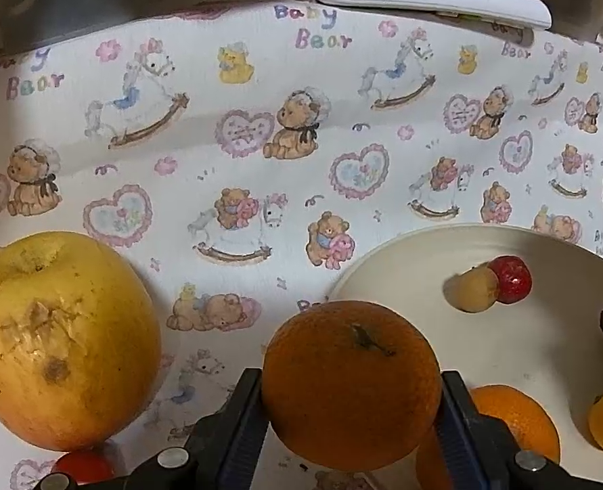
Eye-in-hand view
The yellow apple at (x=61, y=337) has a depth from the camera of 119mm.
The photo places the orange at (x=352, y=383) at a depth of 93mm.
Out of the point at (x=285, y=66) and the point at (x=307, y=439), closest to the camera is the point at (x=307, y=439).
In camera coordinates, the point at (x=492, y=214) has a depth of 281mm.
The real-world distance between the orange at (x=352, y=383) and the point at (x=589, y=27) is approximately 343mm.
